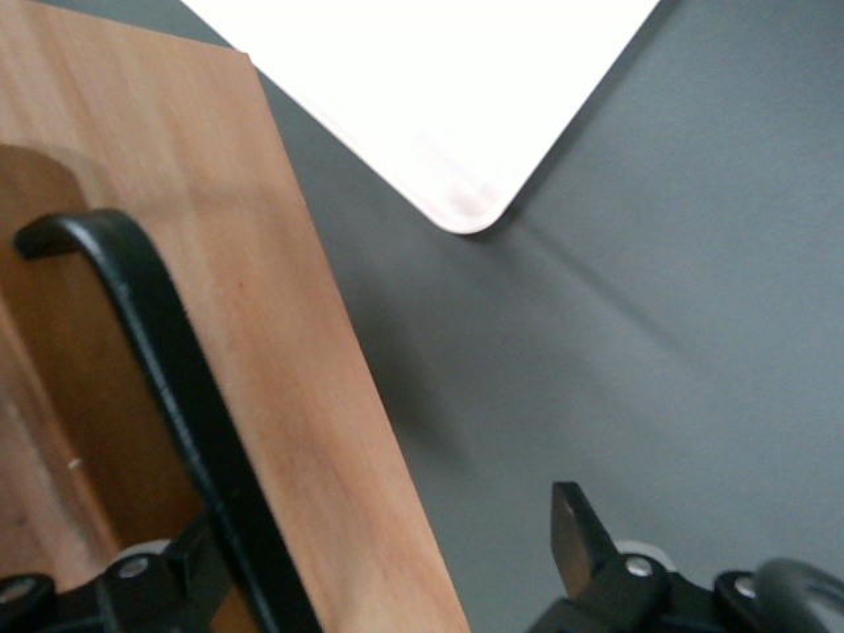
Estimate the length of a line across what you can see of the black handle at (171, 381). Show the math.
Real size ≈ 10.5 cm
Edges: (63, 214), (301, 582)
Size in the image = √((301 − 63)² + (582 − 214)²) = 438 px
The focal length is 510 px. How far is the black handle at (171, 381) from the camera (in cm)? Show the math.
Distance from the camera = focal length × real size ÷ size in the image = 510 × 10.5 ÷ 438 = 12.2 cm
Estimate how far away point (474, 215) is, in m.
0.351
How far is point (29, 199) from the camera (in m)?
0.126
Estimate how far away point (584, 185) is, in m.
0.317
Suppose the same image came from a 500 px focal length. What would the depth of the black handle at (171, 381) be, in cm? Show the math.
Distance from the camera = focal length × real size ÷ size in the image = 500 × 10.5 ÷ 438 = 12.0 cm
